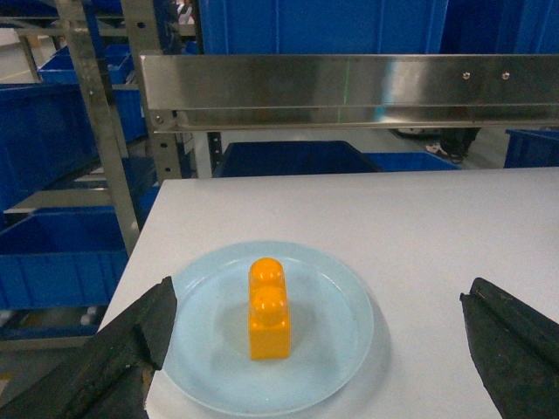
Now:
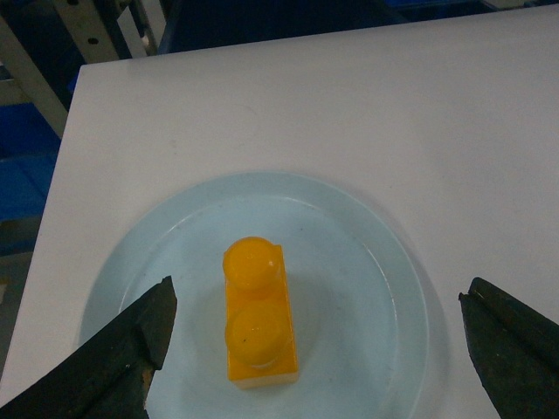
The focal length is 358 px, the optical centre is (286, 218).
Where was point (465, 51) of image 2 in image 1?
[422, 190]
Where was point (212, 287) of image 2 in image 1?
[237, 304]
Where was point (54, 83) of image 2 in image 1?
[133, 194]
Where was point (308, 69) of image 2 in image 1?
[314, 192]
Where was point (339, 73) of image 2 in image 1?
[334, 196]
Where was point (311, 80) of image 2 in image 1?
[315, 199]
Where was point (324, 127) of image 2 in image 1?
[321, 225]
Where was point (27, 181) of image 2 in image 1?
[76, 273]
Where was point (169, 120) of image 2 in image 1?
[218, 213]
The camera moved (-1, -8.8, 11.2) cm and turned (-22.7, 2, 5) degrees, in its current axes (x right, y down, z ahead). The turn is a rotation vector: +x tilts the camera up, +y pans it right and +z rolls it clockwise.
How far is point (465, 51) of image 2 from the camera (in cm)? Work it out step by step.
Same point in image 1: (422, 190)
Lens distortion: small
Corrected for the turn = (422, 190) rotated by (22.7, -2, -5) degrees = (414, 22)
Parallax in x = 414 - 465 = -51 px
Pixels from centre = 414 - 286 = 128 px
Depth = (focal length × move right - pixels from centre × move ahead) / parallax = (358 × (-1) - 128 × 11.2) / (-51) = (-358 - 1433.6) / (-51) = -1791.6 / (-51) = 35.1 cm
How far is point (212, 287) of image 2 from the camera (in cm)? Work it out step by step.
Same point in image 1: (237, 304)
Lens distortion: small
Corrected for the turn = (237, 304) rotated by (22.7, -2, -5) degrees = (226, 165)
Parallax in y = 165 - 287 = -122 px
Pixels from centre = 165 - 218 = -53 px
Depth = (focal length × move down - pixels from centre × move ahead) / parallax = (358 × (-8.8) - (-53) × 11.2) / (-122) = (-3150.4 - (-593.6)) / (-122) = -2556.8 / (-122) = 21.0 cm
